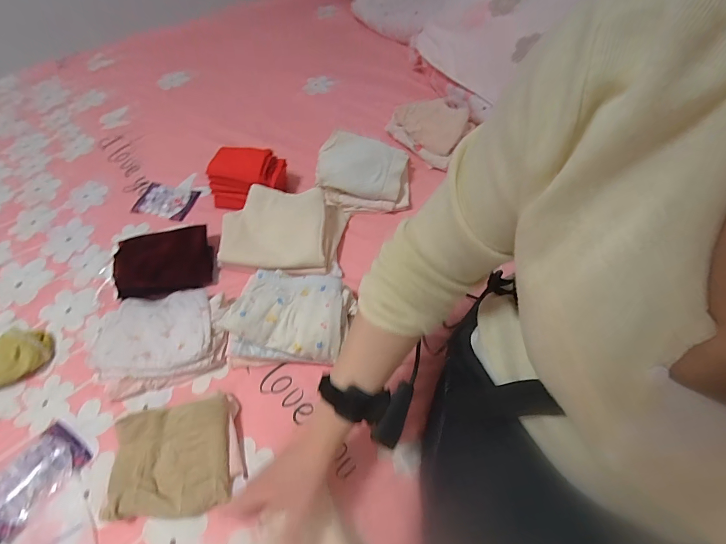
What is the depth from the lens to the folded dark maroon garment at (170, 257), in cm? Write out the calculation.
Edges: (112, 275), (215, 255)
Actual size across the line of sight: about 17.6 cm
Size in pixels = sqrt((215 - 112)^2 + (275 - 255)^2) = 105 px
Focal length: about 360 px
Depth = focal length * actual size / size in pixels = 360 * 17.6 / 105 = 60.3 cm
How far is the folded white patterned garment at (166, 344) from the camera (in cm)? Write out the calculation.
Edges: (92, 346), (225, 309)
Actual size across the line of sight: about 20.4 cm
Size in pixels = sqrt((225 - 92)^2 + (346 - 309)^2) = 138 px
Depth = focal length * actual size / size in pixels = 360 * 20.4 / 138 = 53.2 cm
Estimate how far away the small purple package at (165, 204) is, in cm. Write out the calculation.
Edges: (131, 211), (201, 192)
Actual size across the line of sight: about 14.0 cm
Size in pixels = sqrt((201 - 131)^2 + (211 - 192)^2) = 73 px
Depth = focal length * actual size / size in pixels = 360 * 14.0 / 73 = 69.0 cm
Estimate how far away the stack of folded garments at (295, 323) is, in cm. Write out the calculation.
Edges: (220, 319), (349, 319)
Actual size across the line of sight: about 18.9 cm
Size in pixels = 349 - 220 = 129 px
Depth = focal length * actual size / size in pixels = 360 * 18.9 / 129 = 52.7 cm
